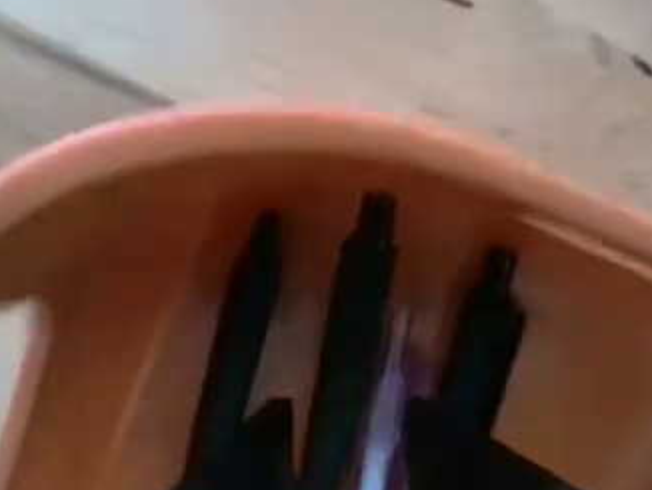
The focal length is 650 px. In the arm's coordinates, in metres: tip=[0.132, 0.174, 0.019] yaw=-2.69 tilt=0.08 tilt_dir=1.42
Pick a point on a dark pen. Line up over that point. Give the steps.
Dark pen: at (371, 253)
Going straight down, the gripper lands at: (352, 368)
Gap right in the image ≈ 0.003 m
Gap up in the image ≈ 0.022 m
Image right, in the arm's axes = (cos(yaw), sin(yaw)) = (cos(-2.69), sin(-2.69)) = (-0.900, -0.436)
Image up, in the arm's axes = (-sin(yaw), cos(yaw)) = (0.436, -0.900)
Move = gap right × image right + gap up × image up = 0.003 × (-0.900, -0.436) + 0.022 × (0.436, -0.900) = (0.007, -0.021) m
Target = tip + move = (0.132, 0.174) + (0.007, -0.021) = (0.139, 0.153) m
Length of the move = √(0.007² + (-0.021)²) = 0.022 m
Lined up to begin with (within 0.02 m)? 0.022 ≥ 0.02, so no
